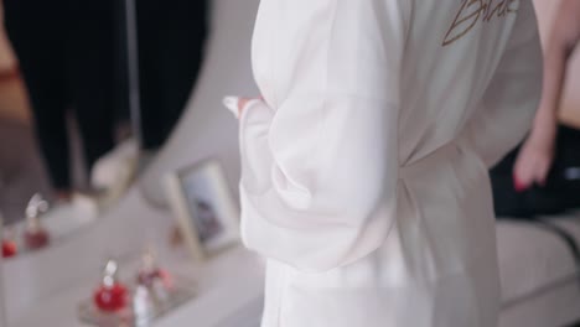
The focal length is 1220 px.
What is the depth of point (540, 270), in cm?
255.7
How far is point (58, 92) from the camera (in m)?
2.27
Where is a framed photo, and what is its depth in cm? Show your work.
Position in the image: (203, 208)
Opposite edges: (191, 166), (217, 252)
Size in the image = sqrt((217 - 191)**2 + (252 - 166)**2) = 90 px
True size ~ 19.0 cm
Distance = focal length * true size / size in the image = 1220 * 19.0 / 90 = 257.6 cm
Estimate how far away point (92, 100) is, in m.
2.37
